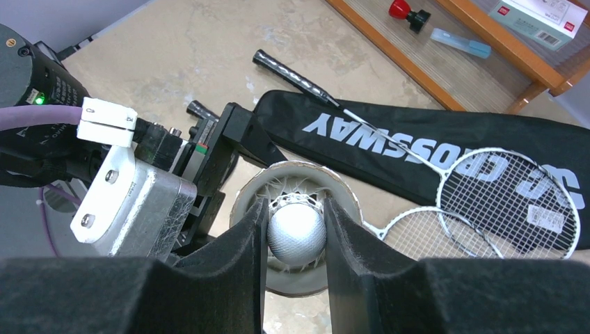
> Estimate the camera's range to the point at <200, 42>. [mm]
Depth: 613 millimeters.
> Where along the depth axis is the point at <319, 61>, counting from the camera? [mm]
Its depth is about 606 millimeters.
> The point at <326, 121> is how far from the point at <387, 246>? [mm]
approx 499 millimeters
